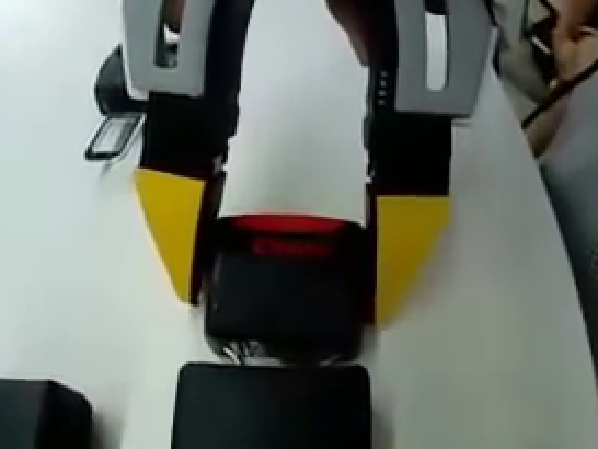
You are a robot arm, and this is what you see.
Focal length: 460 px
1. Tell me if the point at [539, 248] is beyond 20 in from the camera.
No.
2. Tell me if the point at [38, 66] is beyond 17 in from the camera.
No.
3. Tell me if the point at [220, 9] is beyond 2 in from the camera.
Yes.
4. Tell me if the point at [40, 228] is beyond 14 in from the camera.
No.
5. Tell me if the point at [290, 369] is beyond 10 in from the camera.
No.
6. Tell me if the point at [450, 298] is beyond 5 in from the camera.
Yes.
